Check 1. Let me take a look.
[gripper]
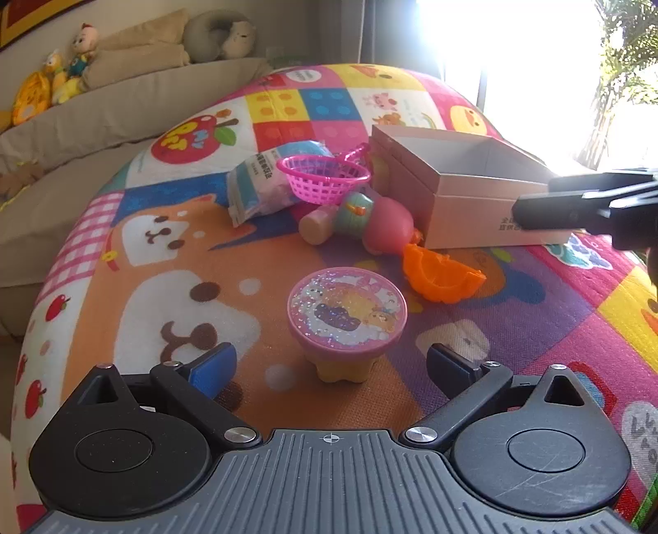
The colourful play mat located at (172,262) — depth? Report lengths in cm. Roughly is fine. 23 cm
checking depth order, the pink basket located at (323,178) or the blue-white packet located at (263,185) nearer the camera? The pink basket
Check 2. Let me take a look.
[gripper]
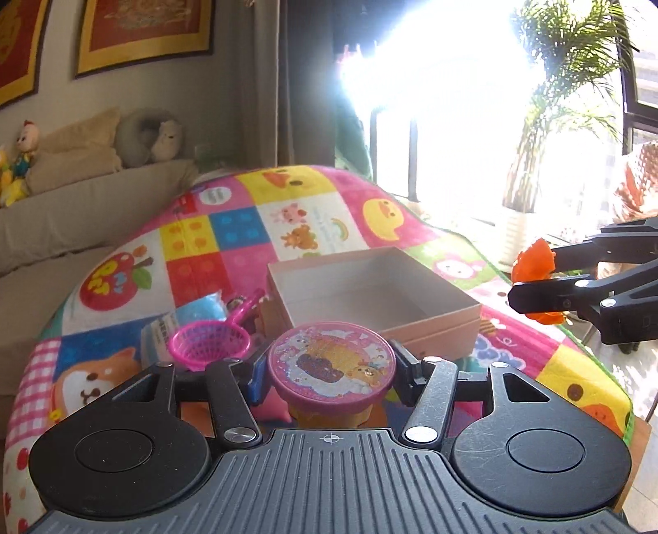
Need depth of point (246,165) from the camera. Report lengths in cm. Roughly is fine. 110 cm
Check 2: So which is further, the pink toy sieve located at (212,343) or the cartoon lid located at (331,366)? The pink toy sieve
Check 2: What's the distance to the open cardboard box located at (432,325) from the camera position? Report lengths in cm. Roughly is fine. 28 cm
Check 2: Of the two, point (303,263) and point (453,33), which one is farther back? Point (453,33)
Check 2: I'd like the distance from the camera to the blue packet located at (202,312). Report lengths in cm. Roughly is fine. 32 cm
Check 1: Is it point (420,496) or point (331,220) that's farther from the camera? Point (331,220)
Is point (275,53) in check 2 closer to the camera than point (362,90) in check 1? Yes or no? No
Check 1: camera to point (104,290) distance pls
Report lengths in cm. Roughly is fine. 20 cm
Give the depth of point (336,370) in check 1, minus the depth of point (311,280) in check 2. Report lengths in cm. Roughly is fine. -29 cm
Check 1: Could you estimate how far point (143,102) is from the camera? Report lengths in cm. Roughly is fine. 89 cm
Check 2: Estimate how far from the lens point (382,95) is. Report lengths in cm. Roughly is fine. 284 cm
